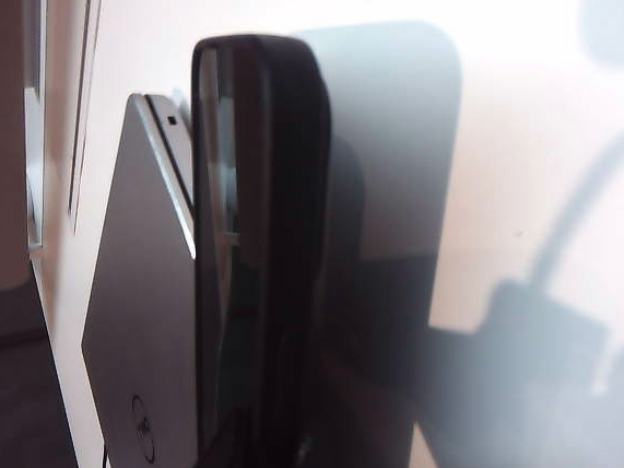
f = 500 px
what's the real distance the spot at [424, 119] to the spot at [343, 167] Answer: 31 mm
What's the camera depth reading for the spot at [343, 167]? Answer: 132 mm
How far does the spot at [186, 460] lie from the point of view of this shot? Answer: 215 mm
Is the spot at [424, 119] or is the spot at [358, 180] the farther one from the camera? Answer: the spot at [358, 180]
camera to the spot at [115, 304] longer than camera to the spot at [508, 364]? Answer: yes
